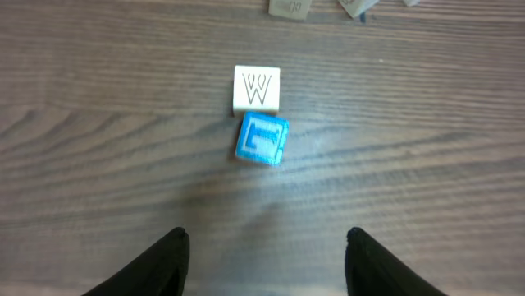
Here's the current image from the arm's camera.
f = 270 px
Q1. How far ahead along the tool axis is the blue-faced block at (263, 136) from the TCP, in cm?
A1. about 8.8 centimeters

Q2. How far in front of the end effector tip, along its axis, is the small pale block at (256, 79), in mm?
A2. about 107 millimeters

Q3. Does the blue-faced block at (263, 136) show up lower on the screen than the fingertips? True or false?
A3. false

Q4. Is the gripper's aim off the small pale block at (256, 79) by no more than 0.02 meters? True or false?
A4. false

